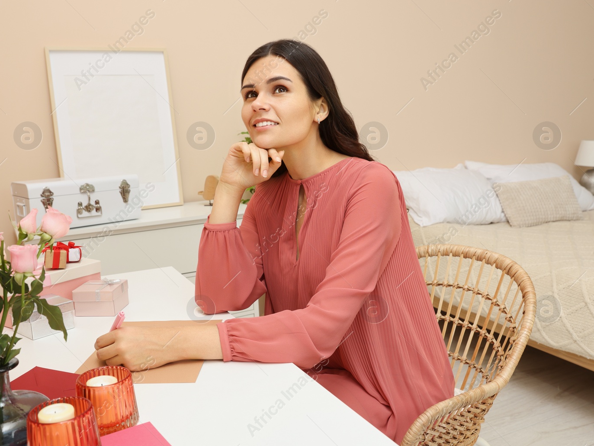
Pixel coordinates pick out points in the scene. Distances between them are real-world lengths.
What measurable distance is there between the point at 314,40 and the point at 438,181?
3.82 feet

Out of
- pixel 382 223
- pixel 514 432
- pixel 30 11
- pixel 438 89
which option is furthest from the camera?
pixel 438 89

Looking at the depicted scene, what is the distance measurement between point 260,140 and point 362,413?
2.22 feet

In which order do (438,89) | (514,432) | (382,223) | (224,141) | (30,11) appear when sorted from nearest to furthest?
(382,223) < (514,432) < (30,11) < (224,141) < (438,89)

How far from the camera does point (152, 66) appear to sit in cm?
263

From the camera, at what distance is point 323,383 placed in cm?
115

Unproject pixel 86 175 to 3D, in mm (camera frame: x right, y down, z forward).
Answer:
(-1059, -238, 2492)

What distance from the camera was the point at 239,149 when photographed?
127 centimetres

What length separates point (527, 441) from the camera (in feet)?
6.17

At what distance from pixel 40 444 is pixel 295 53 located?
0.99m

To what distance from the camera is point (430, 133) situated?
3.57m

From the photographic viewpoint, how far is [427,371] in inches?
45.6

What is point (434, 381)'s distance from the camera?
3.80 feet

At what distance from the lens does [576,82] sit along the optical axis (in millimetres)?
4145

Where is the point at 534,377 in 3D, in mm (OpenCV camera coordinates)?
(1115, 723, 2362)

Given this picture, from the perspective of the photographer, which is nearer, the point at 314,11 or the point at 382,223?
the point at 382,223

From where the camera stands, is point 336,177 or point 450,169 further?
point 450,169

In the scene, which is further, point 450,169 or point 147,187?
point 450,169

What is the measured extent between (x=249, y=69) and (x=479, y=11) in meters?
3.02

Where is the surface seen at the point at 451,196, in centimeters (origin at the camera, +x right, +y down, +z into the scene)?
(93, -16, 302)

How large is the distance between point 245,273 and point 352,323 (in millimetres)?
307

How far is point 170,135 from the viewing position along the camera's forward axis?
8.88 ft

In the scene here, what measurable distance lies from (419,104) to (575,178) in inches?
67.8
